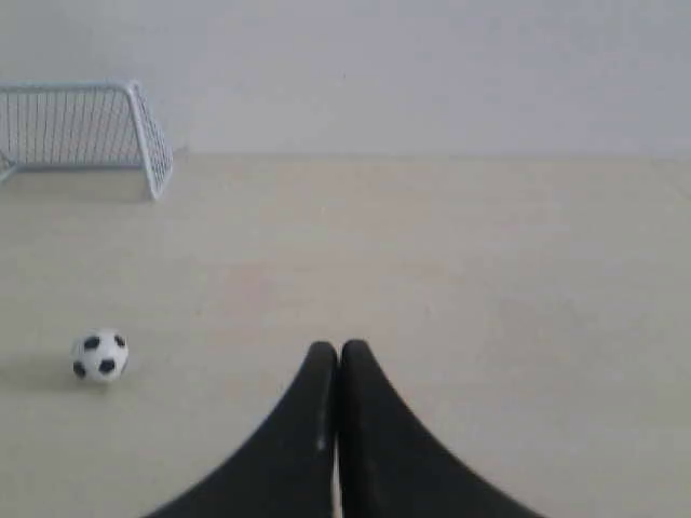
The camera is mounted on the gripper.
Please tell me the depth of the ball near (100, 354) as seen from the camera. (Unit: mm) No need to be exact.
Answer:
341
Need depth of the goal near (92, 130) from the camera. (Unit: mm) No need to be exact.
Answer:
614
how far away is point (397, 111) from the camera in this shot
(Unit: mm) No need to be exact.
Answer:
631
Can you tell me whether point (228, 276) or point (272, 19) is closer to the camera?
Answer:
point (228, 276)
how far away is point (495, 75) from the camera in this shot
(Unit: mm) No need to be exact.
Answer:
602
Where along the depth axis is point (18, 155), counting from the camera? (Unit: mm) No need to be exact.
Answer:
636
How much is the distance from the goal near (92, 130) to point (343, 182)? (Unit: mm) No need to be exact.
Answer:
294
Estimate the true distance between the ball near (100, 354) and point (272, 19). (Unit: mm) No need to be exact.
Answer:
400
